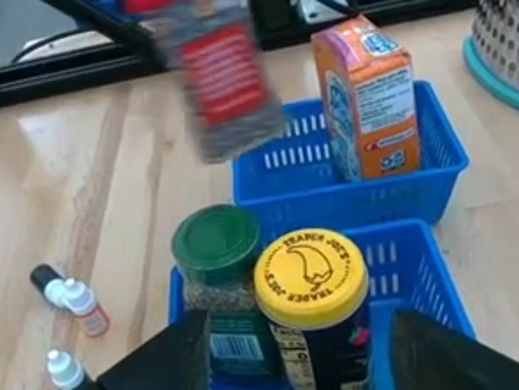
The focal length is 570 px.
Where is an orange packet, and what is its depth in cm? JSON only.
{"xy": [369, 92], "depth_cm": 33.8}
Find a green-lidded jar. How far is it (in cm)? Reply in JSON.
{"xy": [216, 245], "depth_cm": 27.1}
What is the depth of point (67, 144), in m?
0.586
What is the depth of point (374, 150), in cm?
36.6
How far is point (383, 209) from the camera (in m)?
0.376
